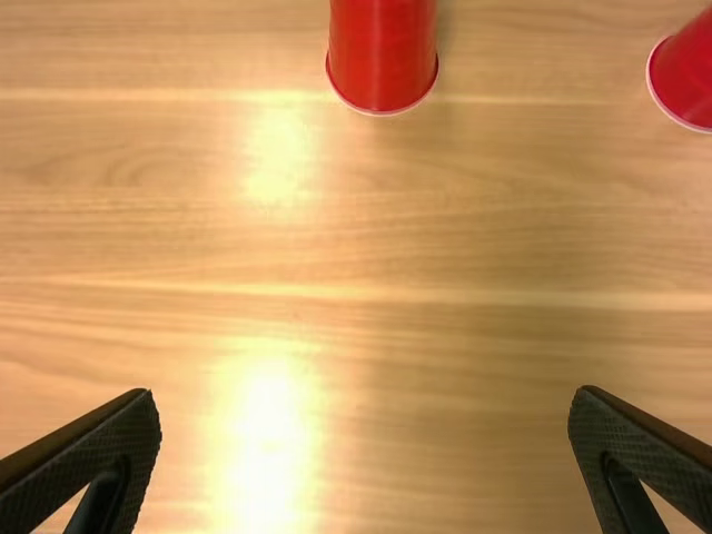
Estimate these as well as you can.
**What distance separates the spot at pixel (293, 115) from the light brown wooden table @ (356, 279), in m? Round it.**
~0.15 meters

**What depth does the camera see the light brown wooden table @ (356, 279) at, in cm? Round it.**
Maybe 33 centimeters.

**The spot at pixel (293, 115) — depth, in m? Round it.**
I'd say 0.36 meters.

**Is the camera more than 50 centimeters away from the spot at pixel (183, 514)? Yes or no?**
No.

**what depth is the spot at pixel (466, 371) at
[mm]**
Maybe 310 millimeters.

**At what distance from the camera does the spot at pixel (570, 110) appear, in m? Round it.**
The depth is 0.35 meters.

